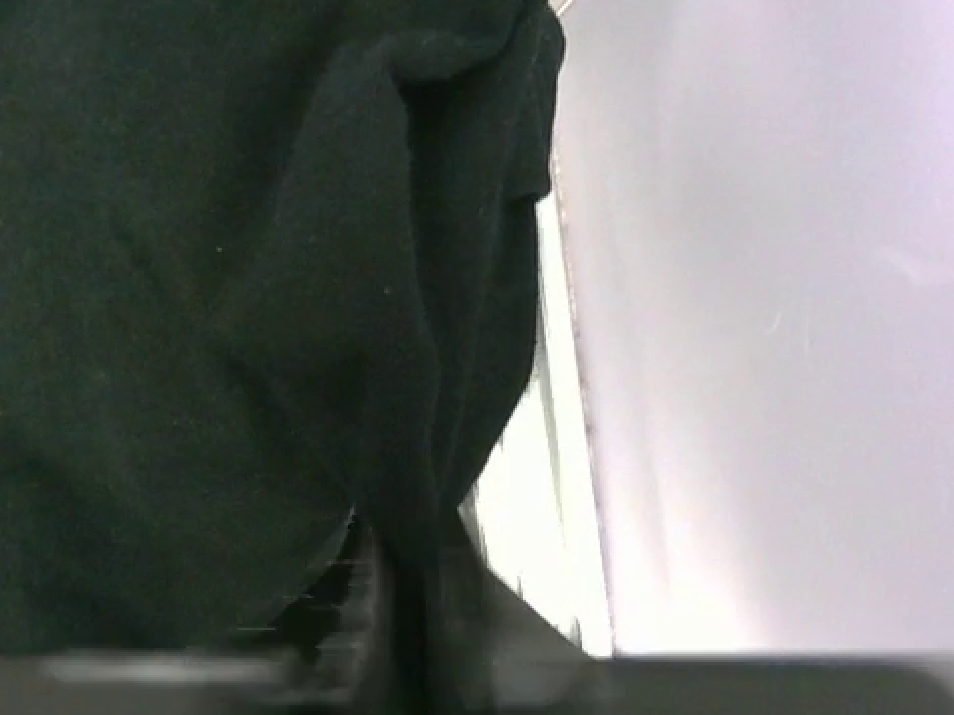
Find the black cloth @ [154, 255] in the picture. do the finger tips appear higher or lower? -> lower
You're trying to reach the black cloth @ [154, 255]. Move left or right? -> left
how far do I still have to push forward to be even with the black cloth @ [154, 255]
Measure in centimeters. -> 4.6
